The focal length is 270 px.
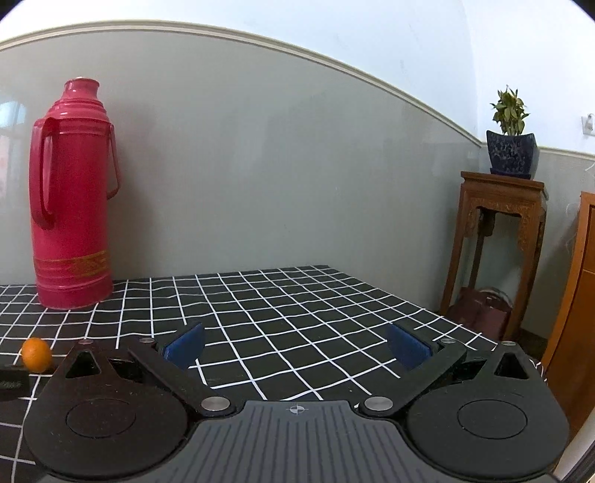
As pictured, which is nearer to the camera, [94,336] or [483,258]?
[94,336]

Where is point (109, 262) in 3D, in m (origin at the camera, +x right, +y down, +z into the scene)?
(-0.314, 0.008, 0.390)

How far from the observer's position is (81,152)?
283mm

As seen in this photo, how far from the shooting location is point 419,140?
2.667 feet

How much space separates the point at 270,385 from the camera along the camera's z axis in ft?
0.80

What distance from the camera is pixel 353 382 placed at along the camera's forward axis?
0.842 ft

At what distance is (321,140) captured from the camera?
0.63 metres

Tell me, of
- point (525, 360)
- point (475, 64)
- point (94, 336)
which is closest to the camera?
point (525, 360)

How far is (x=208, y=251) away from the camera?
0.55 m

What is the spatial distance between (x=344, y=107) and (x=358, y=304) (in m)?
0.50

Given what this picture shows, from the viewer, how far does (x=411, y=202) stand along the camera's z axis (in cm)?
84.2

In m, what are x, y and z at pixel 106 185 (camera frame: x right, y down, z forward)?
(-0.305, -0.114, 0.358)

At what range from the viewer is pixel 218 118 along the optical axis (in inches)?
19.68

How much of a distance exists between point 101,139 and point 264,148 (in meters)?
0.34

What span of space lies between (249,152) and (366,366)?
46.5 cm

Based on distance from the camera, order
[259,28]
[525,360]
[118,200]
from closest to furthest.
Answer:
[525,360] → [118,200] → [259,28]

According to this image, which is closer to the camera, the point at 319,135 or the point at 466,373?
the point at 466,373

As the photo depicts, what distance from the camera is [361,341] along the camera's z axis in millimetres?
339

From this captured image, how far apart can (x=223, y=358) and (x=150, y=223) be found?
331 millimetres

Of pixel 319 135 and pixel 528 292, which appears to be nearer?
pixel 319 135

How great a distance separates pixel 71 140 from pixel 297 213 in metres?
0.49

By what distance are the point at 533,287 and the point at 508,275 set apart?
5.72 inches

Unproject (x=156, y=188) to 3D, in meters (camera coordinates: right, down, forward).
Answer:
(-0.268, -0.131, 0.470)
